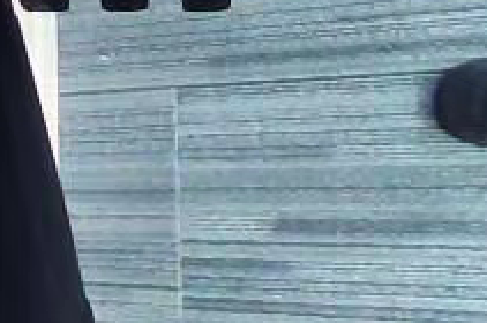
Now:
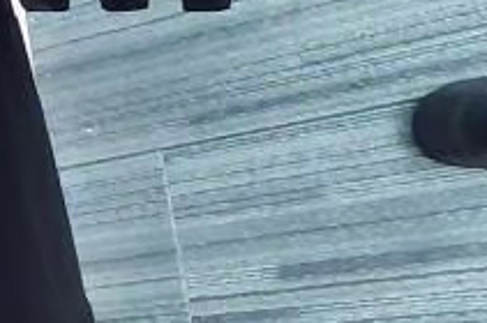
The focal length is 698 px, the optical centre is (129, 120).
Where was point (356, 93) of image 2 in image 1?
[383, 56]
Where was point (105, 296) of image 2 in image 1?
[95, 226]
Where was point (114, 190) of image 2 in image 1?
[121, 122]
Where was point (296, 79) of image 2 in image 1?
[324, 34]
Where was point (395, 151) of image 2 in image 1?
[412, 120]
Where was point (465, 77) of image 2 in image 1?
out of view
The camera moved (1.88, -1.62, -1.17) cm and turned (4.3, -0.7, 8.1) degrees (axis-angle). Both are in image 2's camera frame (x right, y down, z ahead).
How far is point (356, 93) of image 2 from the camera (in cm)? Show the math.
Match in image 1: (383, 56)
Lens distortion: small
Without the rotation = (383, 56) rotated by (-4.3, 0.7, -8.1) degrees = (383, 73)
Shift in x = 383 - 356 = 27 px
Pixels from centre = 383 - 129 = 254 px
Depth = (focal length · move right - pixels from centre · move ahead) / shift = (698 · 1.88 - 254 · (-1.17)) / 27 = (1312.24 - (-297.18)) / 27 = 1609.42 / 27 = 59.6 cm
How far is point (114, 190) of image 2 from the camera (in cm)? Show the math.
Match in image 1: (121, 122)
Lens distortion: small
Without the rotation = (121, 122) rotated by (-4.3, 0.7, -8.1) degrees = (134, 175)
Shift in x = 134 - 114 = 20 px
Pixels from centre = 134 - 129 = 5 px
Depth = (focal length · move right - pixels from centre · move ahead) / shift = (698 · 1.88 - 5 · (-1.17)) / 20 = (1312.24 - (-5.85)) / 20 = 1318.09 / 20 = 65.9 cm
